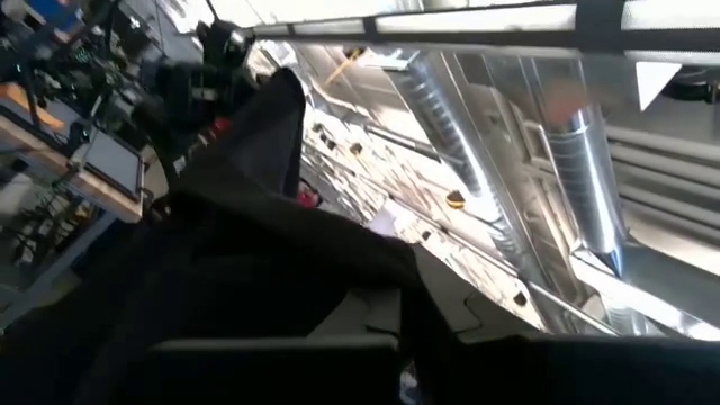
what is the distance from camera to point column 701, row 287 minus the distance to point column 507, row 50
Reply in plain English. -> 1.11 metres more distance.
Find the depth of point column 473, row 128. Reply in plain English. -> It's 3.39 metres away.
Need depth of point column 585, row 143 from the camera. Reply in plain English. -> About 1.97 metres from the camera.
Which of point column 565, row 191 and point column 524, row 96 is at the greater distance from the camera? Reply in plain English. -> The farther one is point column 565, row 191.
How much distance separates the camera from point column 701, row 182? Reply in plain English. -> The depth is 2.06 metres.
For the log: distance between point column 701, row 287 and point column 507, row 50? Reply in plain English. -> Straight line: 2.37 metres.
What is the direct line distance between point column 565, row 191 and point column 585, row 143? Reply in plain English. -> approx 0.49 metres
